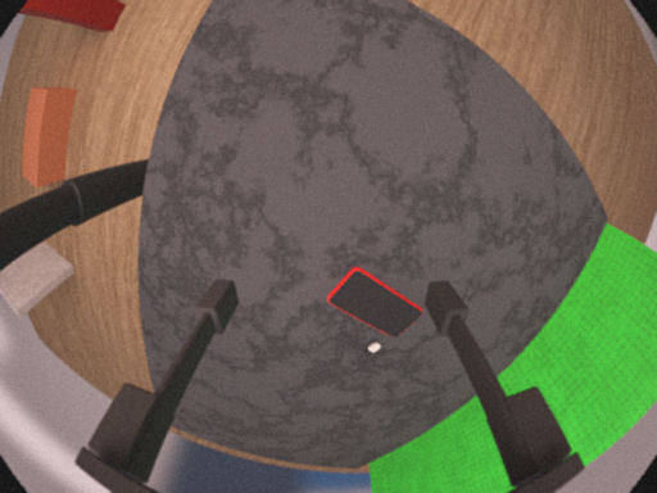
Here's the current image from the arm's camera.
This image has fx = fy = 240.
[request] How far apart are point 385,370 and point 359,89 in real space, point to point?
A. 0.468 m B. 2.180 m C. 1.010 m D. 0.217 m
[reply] A
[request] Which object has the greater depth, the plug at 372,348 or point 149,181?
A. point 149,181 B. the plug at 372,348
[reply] B
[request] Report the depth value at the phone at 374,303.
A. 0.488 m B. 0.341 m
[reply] B
